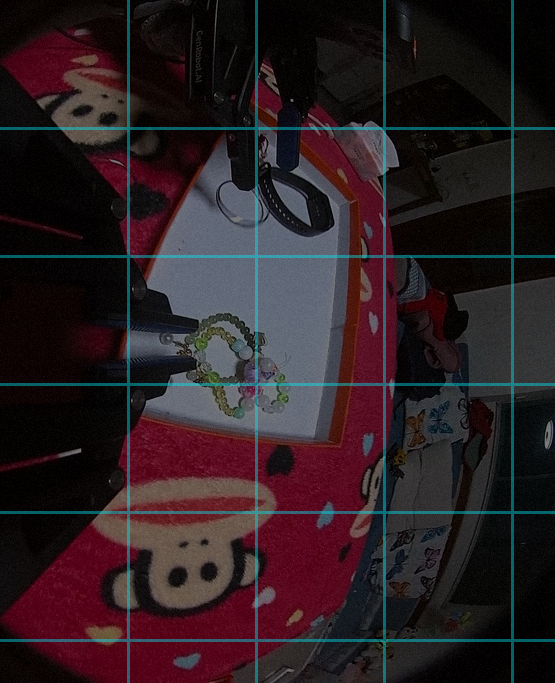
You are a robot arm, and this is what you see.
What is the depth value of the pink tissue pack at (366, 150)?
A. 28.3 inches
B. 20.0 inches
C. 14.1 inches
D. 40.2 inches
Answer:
C.
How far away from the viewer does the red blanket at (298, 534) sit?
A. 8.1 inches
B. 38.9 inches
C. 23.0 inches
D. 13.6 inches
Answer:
A.
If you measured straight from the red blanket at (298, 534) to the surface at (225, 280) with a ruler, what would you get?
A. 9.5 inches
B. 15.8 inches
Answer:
A.
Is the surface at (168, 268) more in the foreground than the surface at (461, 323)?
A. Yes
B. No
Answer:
A.
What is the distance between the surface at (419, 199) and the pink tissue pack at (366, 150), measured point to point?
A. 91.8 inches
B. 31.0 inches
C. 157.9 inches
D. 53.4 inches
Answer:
A.
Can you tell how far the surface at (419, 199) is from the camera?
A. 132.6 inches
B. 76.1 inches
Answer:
B.
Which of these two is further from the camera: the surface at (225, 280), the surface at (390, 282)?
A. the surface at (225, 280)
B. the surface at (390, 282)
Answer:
B.
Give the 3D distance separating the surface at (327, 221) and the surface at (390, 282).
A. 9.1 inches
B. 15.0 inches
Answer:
A.
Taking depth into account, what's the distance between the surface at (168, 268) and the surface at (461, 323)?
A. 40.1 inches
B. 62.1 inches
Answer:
B.
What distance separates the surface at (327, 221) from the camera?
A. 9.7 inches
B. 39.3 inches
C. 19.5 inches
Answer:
A.
